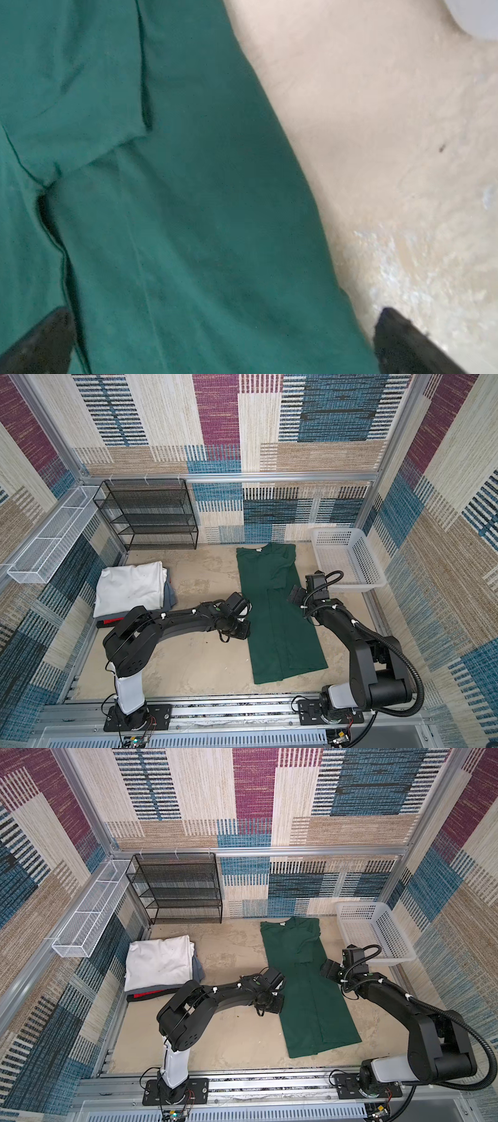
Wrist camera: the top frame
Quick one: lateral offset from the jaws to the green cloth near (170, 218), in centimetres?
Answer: left by 3.1 cm
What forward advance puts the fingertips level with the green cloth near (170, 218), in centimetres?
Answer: 9.2 cm
